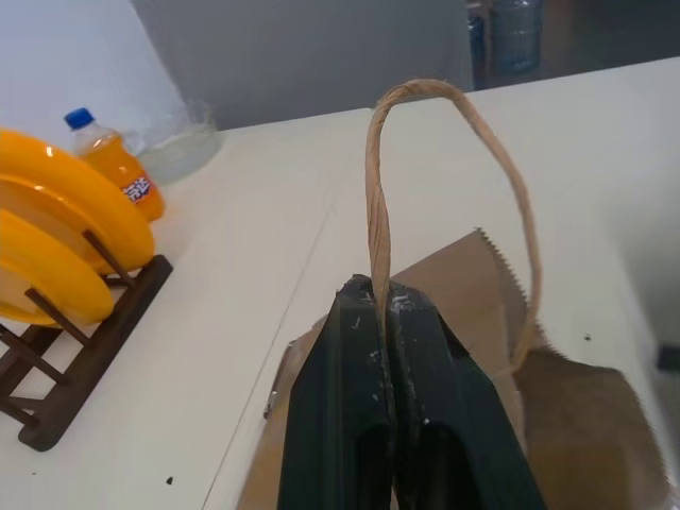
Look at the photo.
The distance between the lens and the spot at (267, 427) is 11.5 in.
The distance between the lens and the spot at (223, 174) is 23.7 in.
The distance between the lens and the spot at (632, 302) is 10.8 in.
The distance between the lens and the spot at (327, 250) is 16.2 in.
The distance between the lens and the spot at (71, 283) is 13.2 in.
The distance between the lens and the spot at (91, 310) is 14.5 in.
